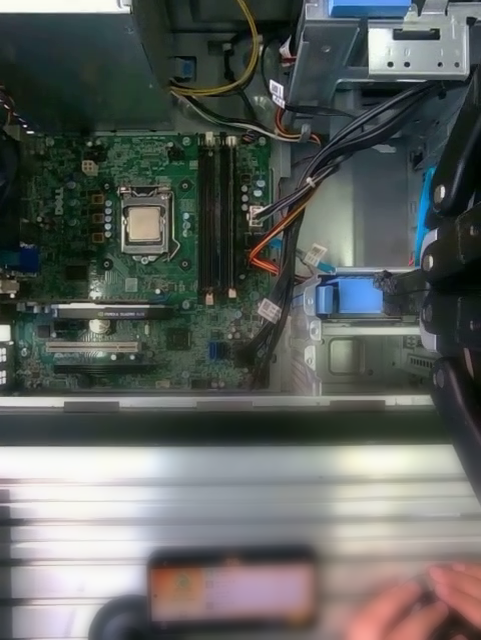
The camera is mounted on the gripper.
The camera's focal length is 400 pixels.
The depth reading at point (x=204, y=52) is 390 mm.
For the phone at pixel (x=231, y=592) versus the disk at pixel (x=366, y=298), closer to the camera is the disk.
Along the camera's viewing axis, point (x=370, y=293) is 239 mm out.
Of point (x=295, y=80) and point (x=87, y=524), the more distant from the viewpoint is point (x=87, y=524).
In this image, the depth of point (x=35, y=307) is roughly 365 mm.
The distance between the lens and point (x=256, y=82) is 381 mm.
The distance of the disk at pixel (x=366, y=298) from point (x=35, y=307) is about 297 mm.
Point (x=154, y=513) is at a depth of 395 mm.
